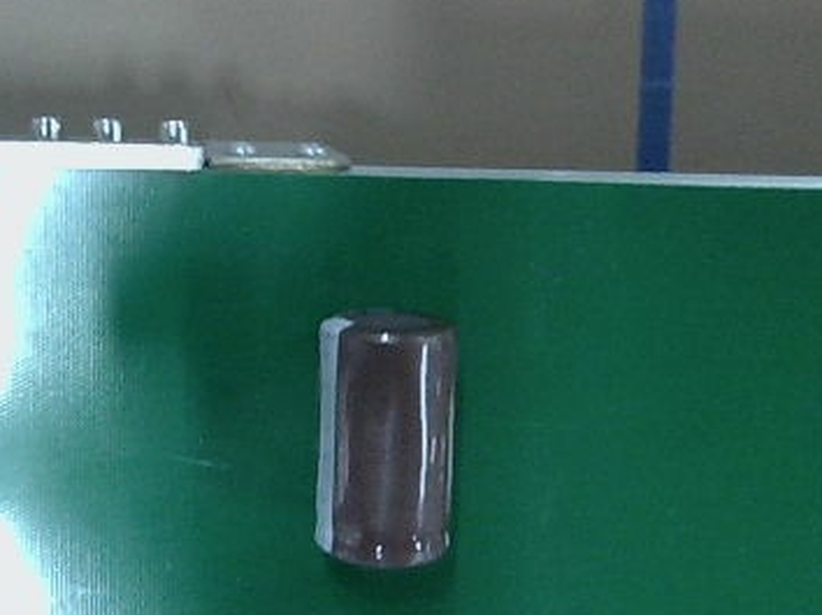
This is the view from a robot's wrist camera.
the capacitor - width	3.0 centimeters
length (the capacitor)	5.9 centimeters
